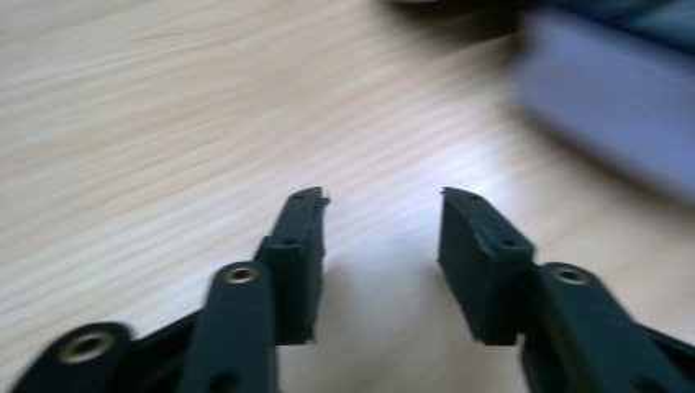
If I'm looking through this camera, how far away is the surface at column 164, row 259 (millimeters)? 124 millimeters.
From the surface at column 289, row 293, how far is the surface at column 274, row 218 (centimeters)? 6.0 centimeters.
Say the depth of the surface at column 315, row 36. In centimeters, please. 18.9 centimeters.
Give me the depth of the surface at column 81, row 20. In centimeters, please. 21.2 centimeters.
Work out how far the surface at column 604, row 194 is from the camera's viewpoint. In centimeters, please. 12.8 centimeters.
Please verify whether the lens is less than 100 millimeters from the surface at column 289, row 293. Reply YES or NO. YES.
